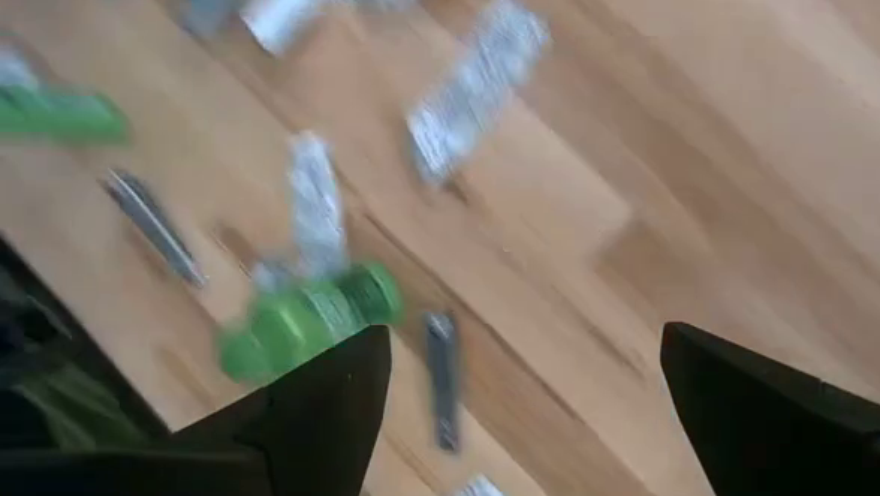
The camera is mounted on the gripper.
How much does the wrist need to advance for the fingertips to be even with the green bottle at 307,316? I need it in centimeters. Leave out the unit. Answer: 7.1
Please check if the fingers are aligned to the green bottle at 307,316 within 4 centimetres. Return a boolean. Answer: false
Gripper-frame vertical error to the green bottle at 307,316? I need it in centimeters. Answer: down: 3.1
